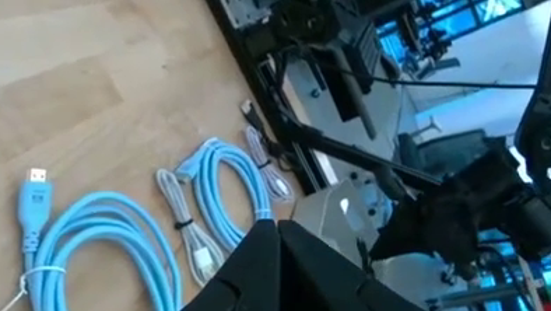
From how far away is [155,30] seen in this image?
50.4cm

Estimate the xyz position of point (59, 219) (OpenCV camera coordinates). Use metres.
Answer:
(-0.143, 0.042, 0.287)

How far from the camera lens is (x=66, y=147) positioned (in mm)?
333

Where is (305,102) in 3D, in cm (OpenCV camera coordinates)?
(5.6, -10.2, 89.1)

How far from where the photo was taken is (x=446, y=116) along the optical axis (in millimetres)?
4658

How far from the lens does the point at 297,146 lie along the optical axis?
2.358ft

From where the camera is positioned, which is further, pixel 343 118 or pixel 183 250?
pixel 343 118

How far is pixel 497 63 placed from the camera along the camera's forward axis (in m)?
4.495

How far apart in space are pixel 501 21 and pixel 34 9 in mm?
4744

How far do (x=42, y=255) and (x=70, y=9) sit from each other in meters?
0.231

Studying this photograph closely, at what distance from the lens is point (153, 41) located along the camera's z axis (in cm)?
49.1

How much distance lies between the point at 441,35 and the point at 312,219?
14.462 feet

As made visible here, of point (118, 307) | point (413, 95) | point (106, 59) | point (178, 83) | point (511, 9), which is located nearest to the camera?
point (118, 307)

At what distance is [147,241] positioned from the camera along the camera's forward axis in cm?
36.2

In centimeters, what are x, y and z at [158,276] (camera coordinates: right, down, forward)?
(-9.3, 9.6, 35.3)

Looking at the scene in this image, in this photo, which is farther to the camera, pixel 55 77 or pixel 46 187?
pixel 55 77

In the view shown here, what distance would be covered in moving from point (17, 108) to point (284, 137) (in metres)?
0.445

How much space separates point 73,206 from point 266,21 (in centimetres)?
45.5

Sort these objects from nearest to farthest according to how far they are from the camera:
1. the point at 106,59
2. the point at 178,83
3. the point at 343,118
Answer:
the point at 106,59 → the point at 178,83 → the point at 343,118

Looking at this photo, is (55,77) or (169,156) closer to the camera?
(55,77)

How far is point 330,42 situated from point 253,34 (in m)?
0.118

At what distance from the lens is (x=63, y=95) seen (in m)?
0.348

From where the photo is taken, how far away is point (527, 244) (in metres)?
0.545
